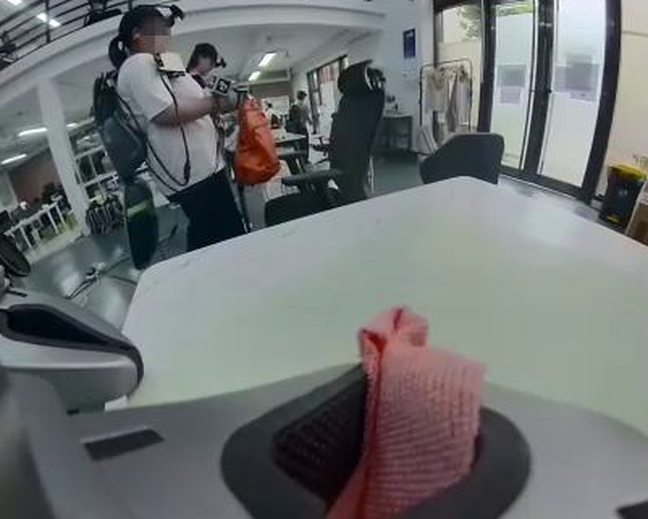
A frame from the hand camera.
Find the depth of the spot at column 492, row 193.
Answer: 0.41 m.
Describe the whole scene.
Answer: A large pale table fills the middle of an indoor workspace, with a pink textured cloth in the foreground by a dark opening. Behind the table are black office chairs and a person in a white T-shirt and dark cap wearing a backpack, near an orange bag. Glass doors and a clothes rack are at the back right.
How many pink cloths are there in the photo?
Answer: One
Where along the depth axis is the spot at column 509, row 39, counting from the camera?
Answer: 1.69 m.
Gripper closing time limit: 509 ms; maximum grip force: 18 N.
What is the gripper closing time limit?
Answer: 509 ms
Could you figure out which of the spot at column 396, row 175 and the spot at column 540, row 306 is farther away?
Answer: The spot at column 396, row 175.
